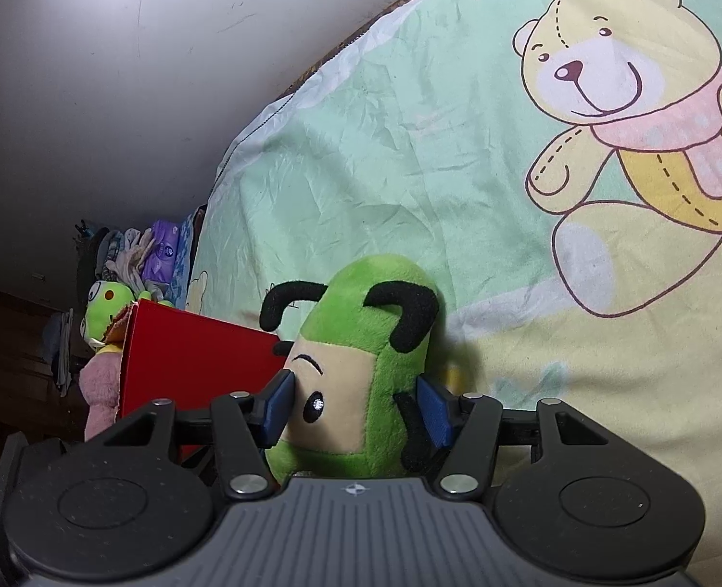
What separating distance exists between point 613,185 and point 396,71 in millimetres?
226

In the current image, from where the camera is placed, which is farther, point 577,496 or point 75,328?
point 75,328

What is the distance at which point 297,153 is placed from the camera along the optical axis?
0.368m

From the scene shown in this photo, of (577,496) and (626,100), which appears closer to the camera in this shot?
(577,496)

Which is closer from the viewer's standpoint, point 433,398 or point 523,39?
point 433,398

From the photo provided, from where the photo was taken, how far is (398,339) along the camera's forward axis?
0.133 m

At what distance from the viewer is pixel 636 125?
5.04 inches

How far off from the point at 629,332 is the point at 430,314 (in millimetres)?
88

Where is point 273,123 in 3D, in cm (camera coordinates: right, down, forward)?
(-11.8, -23.2, 44.1)

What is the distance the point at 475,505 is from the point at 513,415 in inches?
1.81

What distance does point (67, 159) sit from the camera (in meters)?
0.590

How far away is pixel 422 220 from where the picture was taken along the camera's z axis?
21.9 cm

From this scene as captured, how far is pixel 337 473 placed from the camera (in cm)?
12.2

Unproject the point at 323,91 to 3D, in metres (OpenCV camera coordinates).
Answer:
(-0.043, -0.231, 0.365)

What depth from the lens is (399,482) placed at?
0.058 meters

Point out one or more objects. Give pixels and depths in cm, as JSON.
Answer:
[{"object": "green frog plush", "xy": [105, 307], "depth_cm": 51.6}, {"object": "yellow cartoon bear", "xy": [642, 256], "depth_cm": 12.1}, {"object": "grey wall", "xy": [117, 99], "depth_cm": 46.7}, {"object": "pink plush", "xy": [101, 384], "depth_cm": 24.0}]

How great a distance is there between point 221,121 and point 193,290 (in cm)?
30.5

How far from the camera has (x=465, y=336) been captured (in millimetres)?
177
